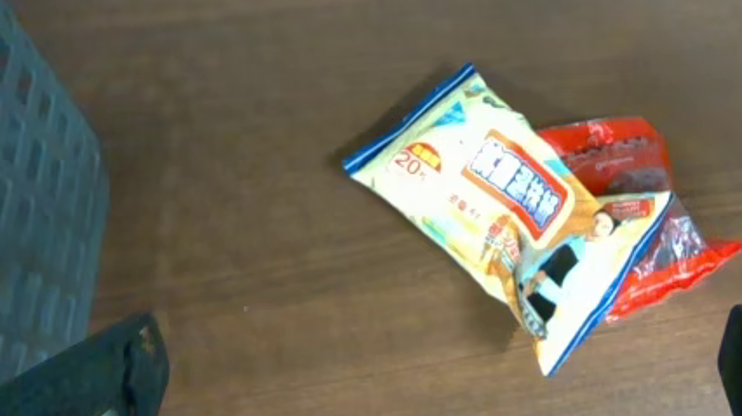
The axial distance from the jaws to the packet at pixel (464, 167) is 0.284 meters.
Compared with the jaws, the packet at pixel (464, 167) is off to the right.
